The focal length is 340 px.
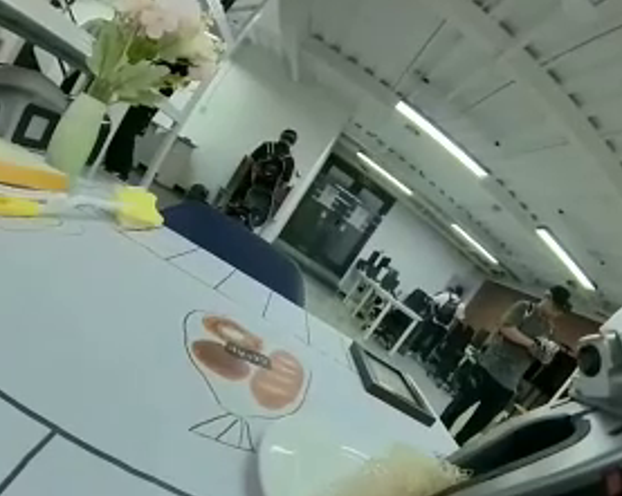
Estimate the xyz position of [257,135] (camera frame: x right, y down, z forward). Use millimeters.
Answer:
(-747, -1587, 4925)

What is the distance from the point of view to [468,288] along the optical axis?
4415 mm

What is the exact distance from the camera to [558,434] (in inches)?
5.12

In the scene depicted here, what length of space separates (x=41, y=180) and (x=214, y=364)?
0.897ft

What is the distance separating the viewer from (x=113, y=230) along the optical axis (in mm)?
396

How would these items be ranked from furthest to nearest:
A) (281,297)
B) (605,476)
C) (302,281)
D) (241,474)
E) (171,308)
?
(302,281) → (281,297) → (171,308) → (241,474) → (605,476)

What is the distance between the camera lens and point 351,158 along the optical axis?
187.44 inches

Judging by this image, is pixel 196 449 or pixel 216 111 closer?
pixel 196 449

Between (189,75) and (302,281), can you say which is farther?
(302,281)

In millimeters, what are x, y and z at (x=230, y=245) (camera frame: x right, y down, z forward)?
(-146, -7, 624)

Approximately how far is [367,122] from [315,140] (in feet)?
2.452

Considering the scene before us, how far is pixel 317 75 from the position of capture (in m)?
4.788

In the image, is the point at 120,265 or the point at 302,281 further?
the point at 302,281

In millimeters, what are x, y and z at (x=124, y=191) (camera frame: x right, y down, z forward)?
(-242, -83, 437)

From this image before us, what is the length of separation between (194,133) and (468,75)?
360.8 centimetres

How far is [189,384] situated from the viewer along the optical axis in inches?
7.90

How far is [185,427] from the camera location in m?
0.160

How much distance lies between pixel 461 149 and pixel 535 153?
2.535 ft

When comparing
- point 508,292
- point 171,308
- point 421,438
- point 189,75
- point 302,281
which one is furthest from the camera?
point 508,292

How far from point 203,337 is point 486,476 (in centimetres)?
23.6

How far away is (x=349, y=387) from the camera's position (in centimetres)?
36.1

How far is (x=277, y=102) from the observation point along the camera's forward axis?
4.897 metres

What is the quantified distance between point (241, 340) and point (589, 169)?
3669 millimetres
